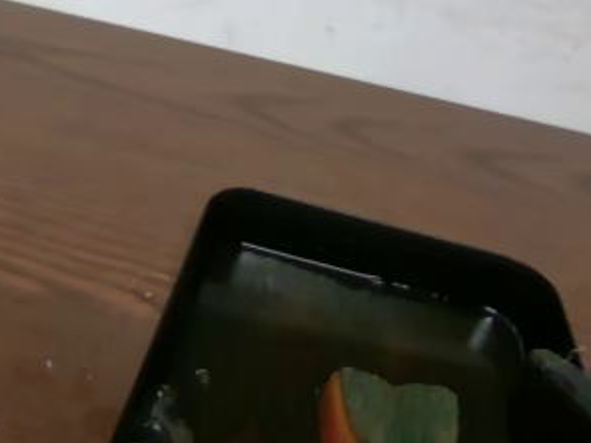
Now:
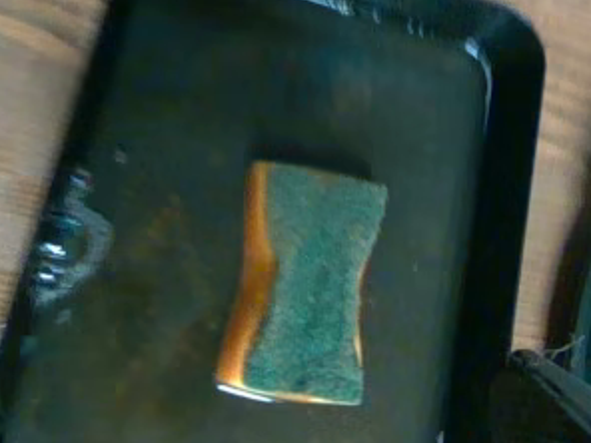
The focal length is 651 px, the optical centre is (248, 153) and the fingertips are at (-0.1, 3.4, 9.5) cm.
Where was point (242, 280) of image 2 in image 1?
out of view
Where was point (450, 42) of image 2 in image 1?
[472, 307]
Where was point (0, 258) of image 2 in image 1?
out of view
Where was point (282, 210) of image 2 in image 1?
[362, 408]
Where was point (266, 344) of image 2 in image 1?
out of view
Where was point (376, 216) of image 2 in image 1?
[452, 415]
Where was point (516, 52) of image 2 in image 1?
[531, 293]
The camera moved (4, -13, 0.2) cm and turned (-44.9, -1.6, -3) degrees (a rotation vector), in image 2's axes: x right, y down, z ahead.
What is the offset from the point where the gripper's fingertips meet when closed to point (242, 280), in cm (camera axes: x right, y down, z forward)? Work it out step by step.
In image 1: out of view, so can't triangulate
Estimated depth: about 26.6 cm
Right of the camera = (x - centre x) * depth / focal length = (242 - 248) * 26.6 / 651 = -0.2 cm
Down from the camera = (y - centre y) * depth / focal length = (280 - 153) * 26.6 / 651 = 5.2 cm
Offset = (right, down, depth) - fingertips = (-0.2, 5.2, 26.6) - (-0.1, 3.4, 9.5) = (-0.1, 1.8, 17.1) cm
Between the fingers? no
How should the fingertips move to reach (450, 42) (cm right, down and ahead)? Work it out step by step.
In image 1: (472, 307)
Lens distortion: small
Without the rotation = (472, 307) rotated by (44.9, 1.6, 3) degrees = (531, -233)
Parallax in y = -233 - 42 = -275 px
Pixels from centre = -233 - 153 = -386 px
Depth = (focal length * move down - pixels from centre * move ahead) / parallax = (651 * (-13) - (-386) * 0.2) / (-275) = (-8463 - (-77.2)) / (-275) = -8385.8 / (-275) = 30.5 cm
Right of the camera = (x - centre x) * depth / focal length = (450 - 248) * 30.5 / 651 = 9.5 cm
Down from the camera = (y - centre y) * depth / focal length = (42 - 153) * 30.5 / 651 = -5.2 cm
Offset = (right, down, depth) - fingertips = (9.5, -5.2, 30.5) - (-0.1, 3.4, 9.5) = (9.6, -8.6, 21.0) cm
Between the fingers? no
